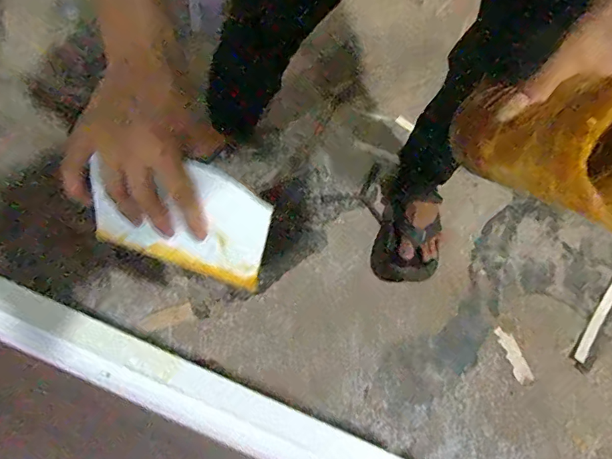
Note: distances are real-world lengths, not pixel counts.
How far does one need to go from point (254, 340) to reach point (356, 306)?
21.0 cm

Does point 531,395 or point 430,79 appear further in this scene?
point 430,79

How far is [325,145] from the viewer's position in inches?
39.83

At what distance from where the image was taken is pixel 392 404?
2.785ft

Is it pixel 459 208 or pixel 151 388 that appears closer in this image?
pixel 151 388

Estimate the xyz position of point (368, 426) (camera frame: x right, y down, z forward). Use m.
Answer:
(0.114, 0.357, 0.834)

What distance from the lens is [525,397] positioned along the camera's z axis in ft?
2.860

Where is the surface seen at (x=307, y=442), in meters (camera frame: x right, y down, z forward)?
(0.001, 0.165, 0.358)

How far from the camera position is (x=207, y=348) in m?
0.864

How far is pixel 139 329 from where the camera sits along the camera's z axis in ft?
2.820

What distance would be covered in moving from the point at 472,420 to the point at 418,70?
0.754 meters

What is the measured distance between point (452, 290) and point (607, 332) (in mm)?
311

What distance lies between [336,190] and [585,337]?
0.562 m

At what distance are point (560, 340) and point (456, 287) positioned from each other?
0.719ft

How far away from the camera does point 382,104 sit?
3.429 ft

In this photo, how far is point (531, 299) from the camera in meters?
0.925

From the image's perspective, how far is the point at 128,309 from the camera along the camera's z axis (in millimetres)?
869

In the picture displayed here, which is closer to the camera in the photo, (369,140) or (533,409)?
(533,409)

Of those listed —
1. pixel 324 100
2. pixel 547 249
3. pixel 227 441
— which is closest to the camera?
pixel 227 441

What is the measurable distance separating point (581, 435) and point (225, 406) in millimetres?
801

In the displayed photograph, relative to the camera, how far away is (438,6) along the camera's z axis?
1114mm

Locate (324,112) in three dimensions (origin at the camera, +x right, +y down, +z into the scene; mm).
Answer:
(41, -263, 1041)

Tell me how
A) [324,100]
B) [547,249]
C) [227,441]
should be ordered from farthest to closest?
[324,100], [547,249], [227,441]
